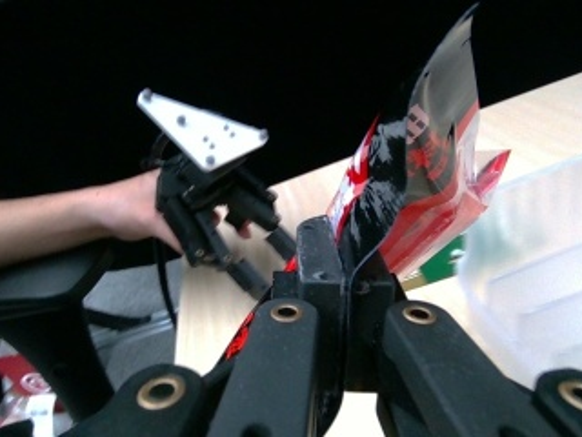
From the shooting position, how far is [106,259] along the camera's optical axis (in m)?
0.393

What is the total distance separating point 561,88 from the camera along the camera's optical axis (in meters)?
0.509

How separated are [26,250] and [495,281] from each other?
400mm

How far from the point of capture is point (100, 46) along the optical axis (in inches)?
35.64

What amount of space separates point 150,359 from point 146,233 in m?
0.986

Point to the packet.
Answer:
(421,168)

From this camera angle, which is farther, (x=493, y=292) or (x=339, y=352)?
(x=493, y=292)

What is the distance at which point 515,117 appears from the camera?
483 millimetres

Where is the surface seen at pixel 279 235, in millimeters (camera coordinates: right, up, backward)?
(-10, -15, -347)

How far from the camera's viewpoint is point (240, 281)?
31.7 cm

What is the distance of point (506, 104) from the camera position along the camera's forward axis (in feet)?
1.690

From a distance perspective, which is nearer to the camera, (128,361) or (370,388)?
(370,388)

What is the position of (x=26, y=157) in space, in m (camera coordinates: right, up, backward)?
(-0.711, 0.164, -1.055)

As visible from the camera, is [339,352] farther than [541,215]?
No

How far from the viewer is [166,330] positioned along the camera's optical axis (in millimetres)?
1288

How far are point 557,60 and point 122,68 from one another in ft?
3.585

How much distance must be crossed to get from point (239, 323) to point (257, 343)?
0.293 m

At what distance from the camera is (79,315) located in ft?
1.417

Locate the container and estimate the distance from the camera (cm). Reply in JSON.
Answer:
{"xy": [577, 264], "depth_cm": 22.5}
